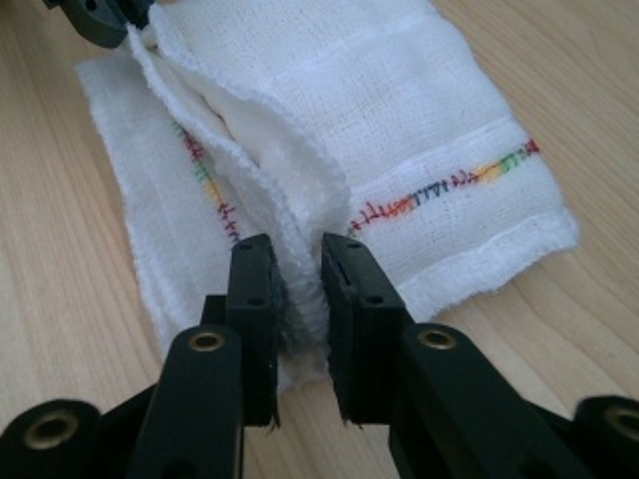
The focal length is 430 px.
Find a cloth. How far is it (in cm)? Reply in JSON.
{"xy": [350, 134], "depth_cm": 11.8}
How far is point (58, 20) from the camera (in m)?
0.192
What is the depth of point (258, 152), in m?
0.111
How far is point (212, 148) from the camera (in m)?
0.108
